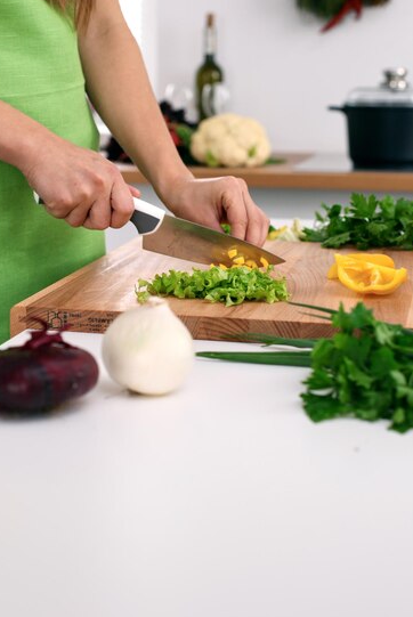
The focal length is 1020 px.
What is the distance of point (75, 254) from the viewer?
152cm

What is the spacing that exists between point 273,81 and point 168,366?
9.42 feet

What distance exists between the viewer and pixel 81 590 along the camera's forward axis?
0.59 meters

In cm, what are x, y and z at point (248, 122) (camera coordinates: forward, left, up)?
(309, -13, 56)

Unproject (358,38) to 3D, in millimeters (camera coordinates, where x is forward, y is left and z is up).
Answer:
(3491, -521, 924)

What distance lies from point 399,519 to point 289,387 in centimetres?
28

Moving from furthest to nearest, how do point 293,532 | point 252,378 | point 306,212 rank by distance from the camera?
point 306,212 > point 252,378 > point 293,532

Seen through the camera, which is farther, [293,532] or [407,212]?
[407,212]

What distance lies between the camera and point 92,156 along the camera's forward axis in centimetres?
119

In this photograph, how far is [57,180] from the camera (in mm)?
1181

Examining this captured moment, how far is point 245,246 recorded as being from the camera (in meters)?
1.32

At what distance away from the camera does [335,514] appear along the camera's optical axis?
0.68m

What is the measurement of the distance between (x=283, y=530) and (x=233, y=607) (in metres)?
0.09

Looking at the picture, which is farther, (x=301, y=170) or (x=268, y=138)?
(x=268, y=138)

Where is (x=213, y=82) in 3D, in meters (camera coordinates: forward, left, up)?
(3.60, -0.03, 0.80)

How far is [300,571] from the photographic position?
2.01 feet

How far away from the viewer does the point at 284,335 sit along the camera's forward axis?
110cm

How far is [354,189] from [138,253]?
58.6 inches

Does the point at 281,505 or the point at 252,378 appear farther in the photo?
the point at 252,378

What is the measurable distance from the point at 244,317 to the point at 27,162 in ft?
1.08

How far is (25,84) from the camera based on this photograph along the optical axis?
4.56ft

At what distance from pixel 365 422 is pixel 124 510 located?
0.82ft

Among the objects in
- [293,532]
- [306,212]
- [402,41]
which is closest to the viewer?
[293,532]
